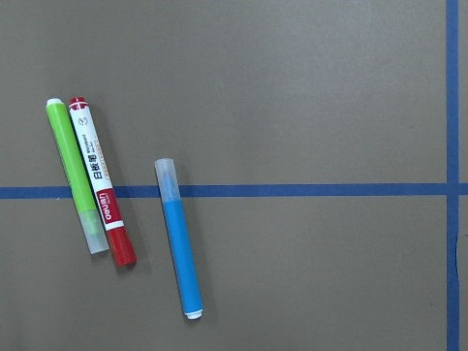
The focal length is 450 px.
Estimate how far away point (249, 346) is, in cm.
37.5
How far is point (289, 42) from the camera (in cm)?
37.5
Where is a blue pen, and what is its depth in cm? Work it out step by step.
Location: (180, 248)
Edge pixels: (163, 158), (194, 319)
Size in the image = √((194 - 163)² + (319 - 158)²) = 164 px
Actual size ≈ 13.4 cm
Depth = focal length · actual size / size in the image = 450 · 13.4 / 164 = 36.8 cm
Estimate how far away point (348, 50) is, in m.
0.374
